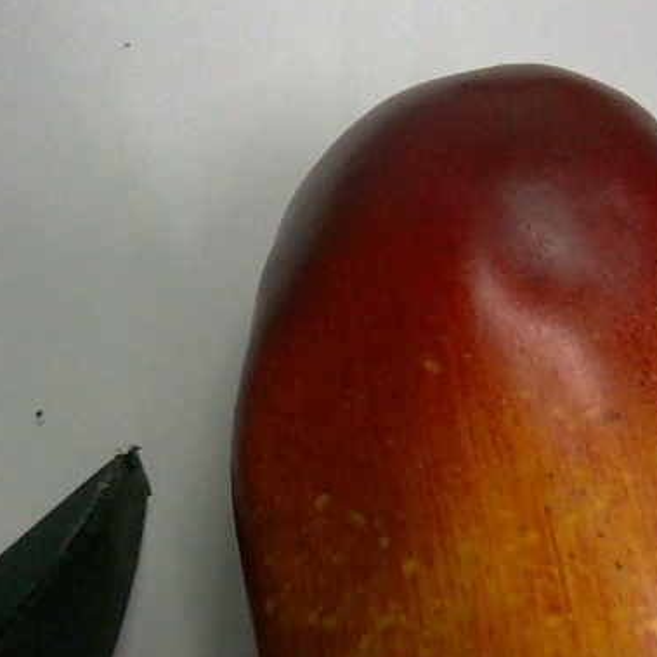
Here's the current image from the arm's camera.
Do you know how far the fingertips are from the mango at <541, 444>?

About 4.1 centimetres

